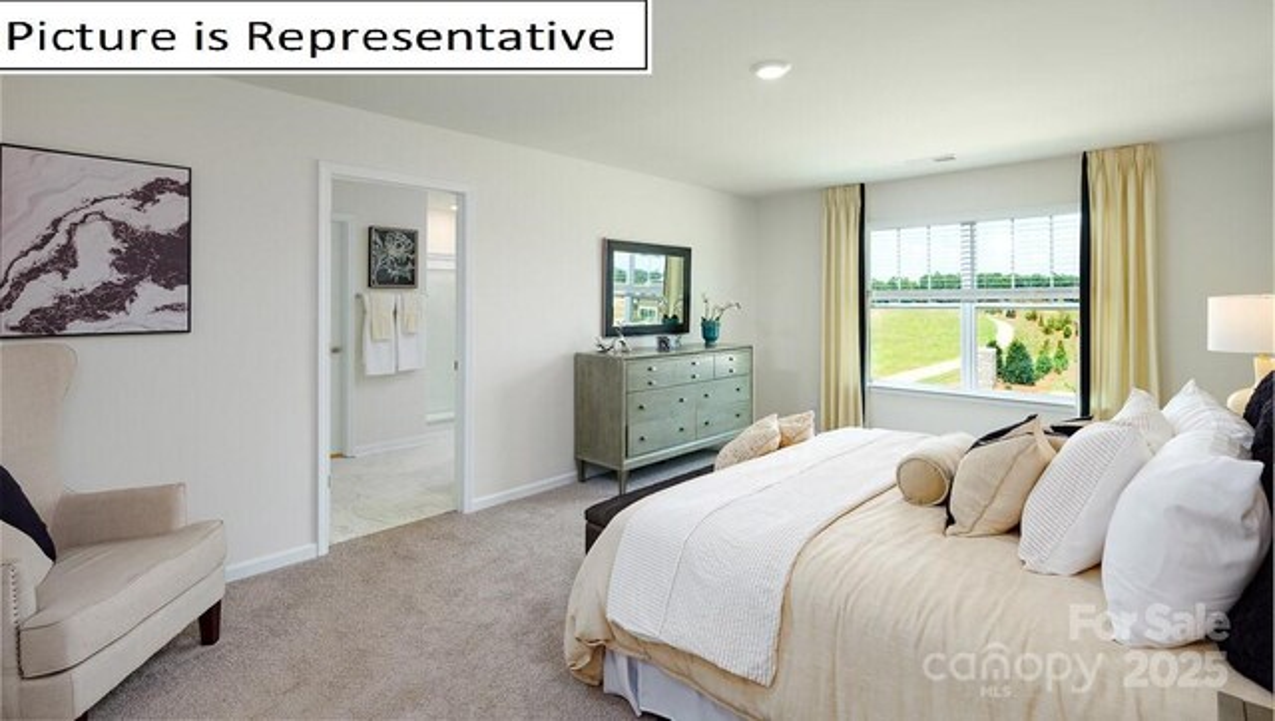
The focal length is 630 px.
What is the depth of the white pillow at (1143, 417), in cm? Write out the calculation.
Endpoints: (1125, 400), (1170, 439)
Real size ≈ 19.2 cm
Size in pixels = sqrt((1170 - 1125)^2 + (439 - 400)^2) = 60 px
Depth = focal length * real size / size in pixels = 630 * 19.2 / 60 = 201.6 cm
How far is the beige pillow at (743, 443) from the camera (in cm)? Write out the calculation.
Endpoints: (714, 461), (780, 434)
Real size ≈ 33.0 cm
Size in pixels = sqrt((780 - 714)^2 + (461 - 434)^2) = 71 px
Depth = focal length * real size / size in pixels = 630 * 33.0 / 71 = 292.8 cm
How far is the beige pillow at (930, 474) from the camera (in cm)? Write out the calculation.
Endpoints: (952, 433), (916, 505)
Real size ≈ 26.5 cm
Size in pixels = sqrt((952 - 916)^2 + (505 - 433)^2) = 80 px
Depth = focal length * real size / size in pixels = 630 * 26.5 / 80 = 208.7 cm
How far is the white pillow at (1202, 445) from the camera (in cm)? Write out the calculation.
Endpoints: (1156, 452), (1248, 452)
Real size ≈ 23.3 cm
Size in pixels = 1248 - 1156 = 92 px
Depth = focal length * real size / size in pixels = 630 * 23.3 / 92 = 159.6 cm
